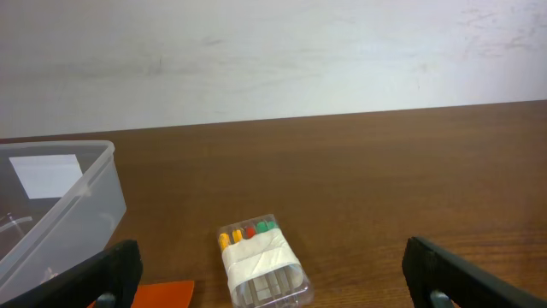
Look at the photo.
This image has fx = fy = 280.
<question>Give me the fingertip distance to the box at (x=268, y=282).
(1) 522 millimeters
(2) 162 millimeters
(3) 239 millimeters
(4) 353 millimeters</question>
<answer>(2)</answer>
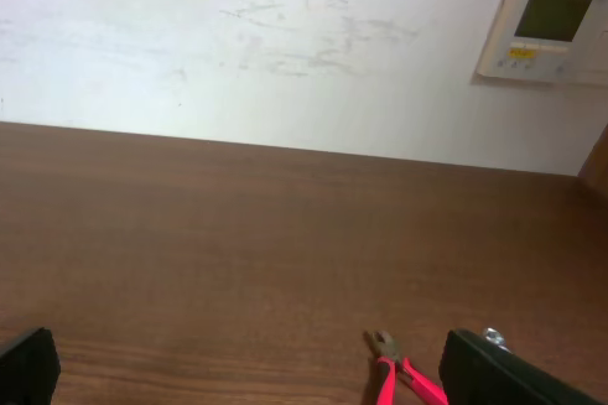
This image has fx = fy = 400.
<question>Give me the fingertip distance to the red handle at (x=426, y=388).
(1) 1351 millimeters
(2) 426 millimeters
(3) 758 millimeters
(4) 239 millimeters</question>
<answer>(4)</answer>
